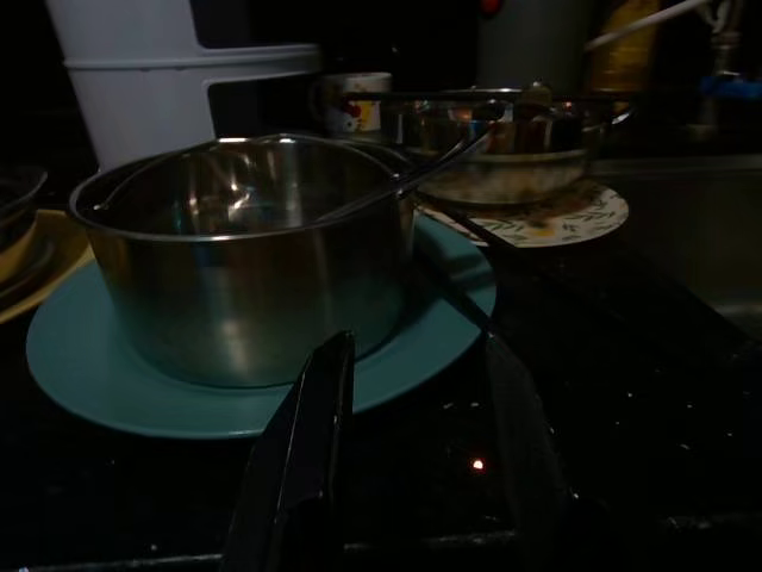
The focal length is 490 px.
With the gripper opened to 300 millimetres, will the pot at (226, 280) fit between the fingers?

yes

What's farther from the viewpoint: the small cartoon mug or the pot at (226, 280)?

When the small cartoon mug and the pot at (226, 280) are compared by camera distance, the farther is the small cartoon mug.

